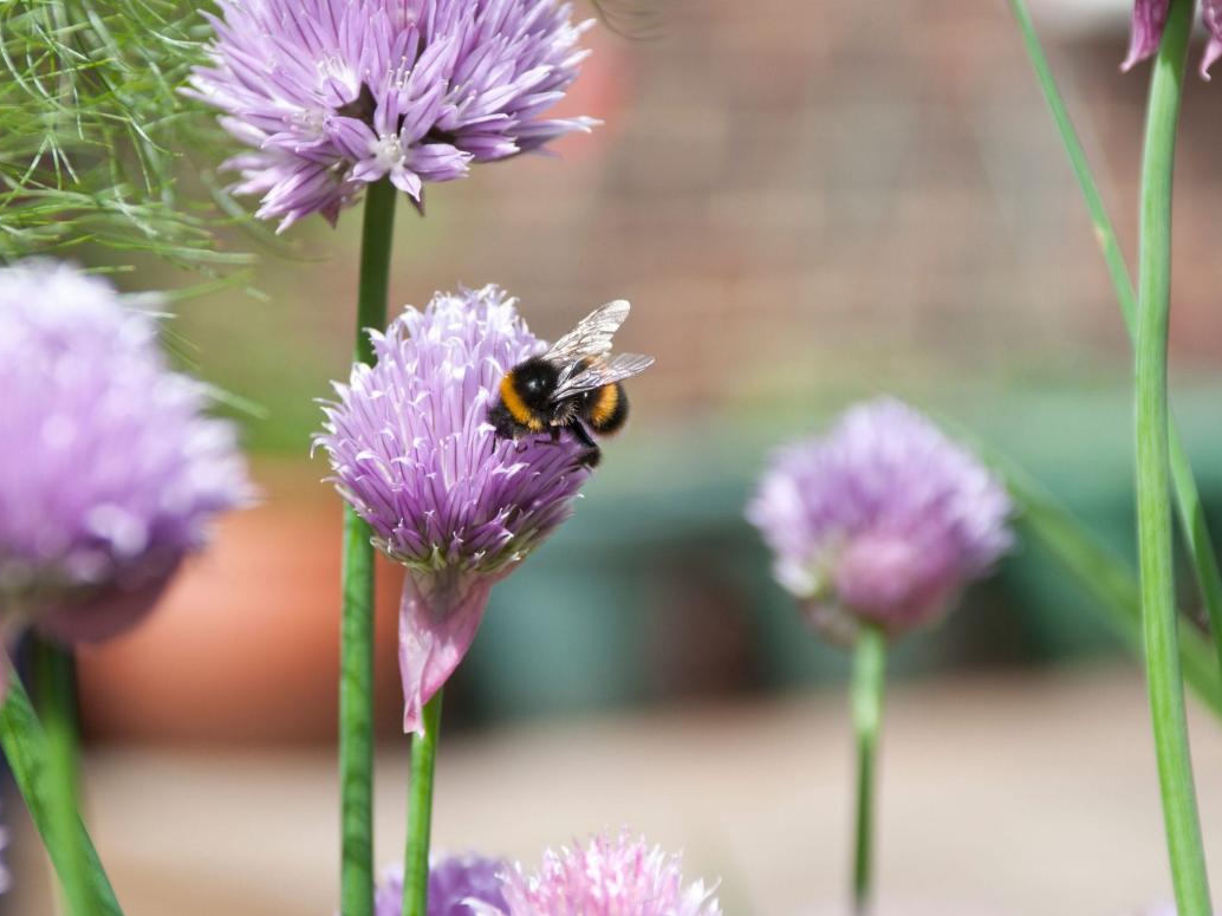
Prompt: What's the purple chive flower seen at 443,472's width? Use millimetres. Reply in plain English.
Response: To grasp the purple chive flower seen at 443,472, the gripper must open about 24 millimetres.

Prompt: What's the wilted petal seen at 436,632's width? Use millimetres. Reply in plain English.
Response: To grasp the wilted petal seen at 436,632, the gripper must open about 7 millimetres.

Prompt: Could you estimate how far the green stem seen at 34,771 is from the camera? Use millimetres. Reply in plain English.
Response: The green stem seen at 34,771 appears at a camera distance of 257 millimetres.

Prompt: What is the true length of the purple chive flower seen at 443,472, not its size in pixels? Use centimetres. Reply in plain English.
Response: In real life, the purple chive flower seen at 443,472 is about 4.1 centimetres long.

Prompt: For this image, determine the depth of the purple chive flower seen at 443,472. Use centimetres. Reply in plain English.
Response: The distance between the lens and the purple chive flower seen at 443,472 is 26.2 centimetres.

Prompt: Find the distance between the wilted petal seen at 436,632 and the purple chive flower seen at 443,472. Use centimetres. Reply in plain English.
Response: A straight line from the wilted petal seen at 436,632 to the purple chive flower seen at 443,472 would be 1.6 centimetres long.

